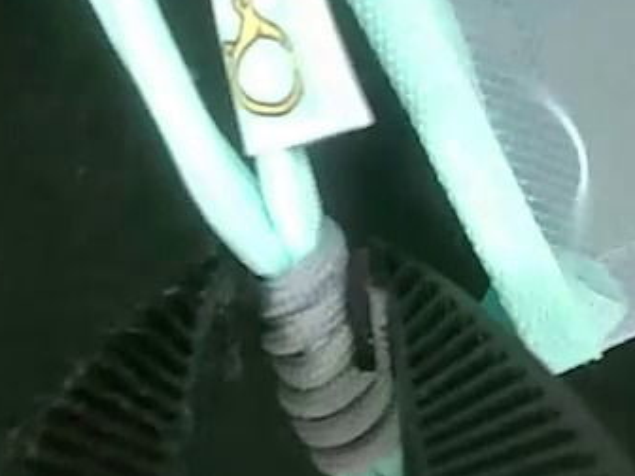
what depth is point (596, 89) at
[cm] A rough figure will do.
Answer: ~15 cm
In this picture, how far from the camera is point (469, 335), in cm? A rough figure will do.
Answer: ~11 cm
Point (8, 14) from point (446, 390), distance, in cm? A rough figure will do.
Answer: ~10 cm
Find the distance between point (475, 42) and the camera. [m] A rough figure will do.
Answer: ~0.15 m
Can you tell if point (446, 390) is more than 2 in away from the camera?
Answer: yes
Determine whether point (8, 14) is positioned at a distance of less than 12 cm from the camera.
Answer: no
